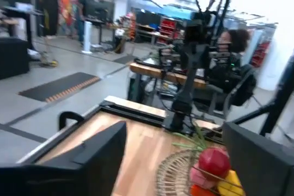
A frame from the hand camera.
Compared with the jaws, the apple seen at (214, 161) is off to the right.
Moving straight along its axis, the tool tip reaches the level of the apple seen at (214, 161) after 0.255 meters.
